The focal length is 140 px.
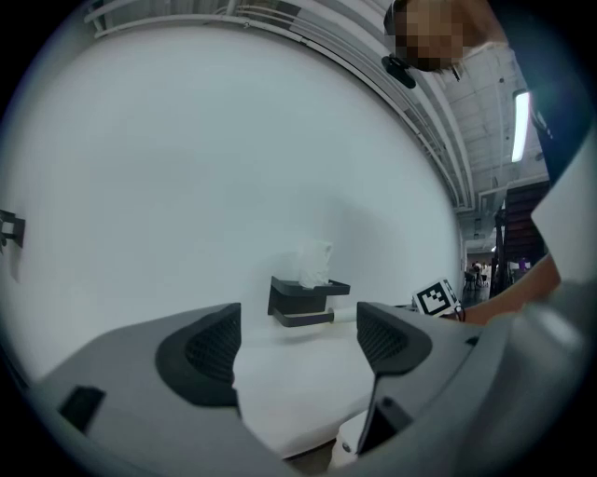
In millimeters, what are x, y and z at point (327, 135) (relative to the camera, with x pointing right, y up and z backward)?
(101, 369, -445)

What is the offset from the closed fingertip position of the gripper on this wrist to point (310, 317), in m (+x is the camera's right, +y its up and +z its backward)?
(0.013, -0.116, -0.156)

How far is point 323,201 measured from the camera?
39.8 cm

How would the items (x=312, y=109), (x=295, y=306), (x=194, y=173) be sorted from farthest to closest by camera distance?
(x=312, y=109) → (x=295, y=306) → (x=194, y=173)

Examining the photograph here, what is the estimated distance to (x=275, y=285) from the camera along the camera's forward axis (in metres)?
0.28

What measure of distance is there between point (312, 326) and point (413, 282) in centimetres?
67.2

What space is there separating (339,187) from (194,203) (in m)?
0.40

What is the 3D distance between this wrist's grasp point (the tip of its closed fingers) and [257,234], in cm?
23.3

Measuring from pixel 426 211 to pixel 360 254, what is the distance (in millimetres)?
900

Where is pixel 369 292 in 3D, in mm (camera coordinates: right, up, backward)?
(255, -207, -463)

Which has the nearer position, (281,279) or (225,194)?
(225,194)

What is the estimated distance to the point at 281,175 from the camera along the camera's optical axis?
0.35 metres

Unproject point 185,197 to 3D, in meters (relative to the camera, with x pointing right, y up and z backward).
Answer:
(-0.245, 0.081, -0.245)

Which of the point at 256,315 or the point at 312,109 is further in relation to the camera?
the point at 312,109

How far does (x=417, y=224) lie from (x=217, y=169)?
1022 millimetres

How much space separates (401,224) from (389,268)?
0.818 feet

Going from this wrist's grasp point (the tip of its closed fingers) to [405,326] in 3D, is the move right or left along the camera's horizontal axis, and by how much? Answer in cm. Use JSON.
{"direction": "right", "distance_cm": 3.8}

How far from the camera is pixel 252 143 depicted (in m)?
0.32

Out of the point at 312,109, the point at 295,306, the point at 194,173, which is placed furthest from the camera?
the point at 312,109

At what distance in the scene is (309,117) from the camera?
1.371 feet

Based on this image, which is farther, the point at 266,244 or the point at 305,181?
the point at 305,181

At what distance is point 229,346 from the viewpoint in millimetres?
64

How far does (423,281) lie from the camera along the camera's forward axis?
0.73m

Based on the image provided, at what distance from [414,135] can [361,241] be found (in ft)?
5.15

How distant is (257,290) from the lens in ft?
0.98

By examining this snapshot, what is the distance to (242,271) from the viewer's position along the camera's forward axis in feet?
0.94

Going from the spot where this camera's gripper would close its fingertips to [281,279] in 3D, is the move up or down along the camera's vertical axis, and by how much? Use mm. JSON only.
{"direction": "down", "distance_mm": 51}
